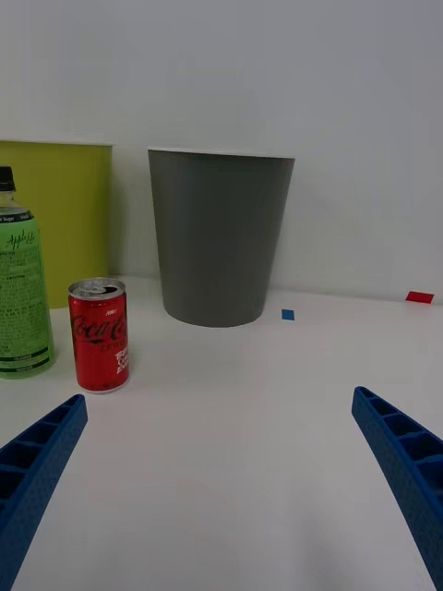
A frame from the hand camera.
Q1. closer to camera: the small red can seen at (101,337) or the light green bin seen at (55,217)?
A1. the small red can

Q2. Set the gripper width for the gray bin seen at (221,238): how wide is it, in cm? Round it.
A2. roughly 17 cm

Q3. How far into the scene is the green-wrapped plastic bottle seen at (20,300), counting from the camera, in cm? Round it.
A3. roughly 34 cm

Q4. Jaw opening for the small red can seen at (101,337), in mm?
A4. roughly 50 mm

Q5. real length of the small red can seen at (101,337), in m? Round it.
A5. roughly 0.11 m

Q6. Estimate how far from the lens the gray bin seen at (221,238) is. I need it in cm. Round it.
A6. roughly 45 cm

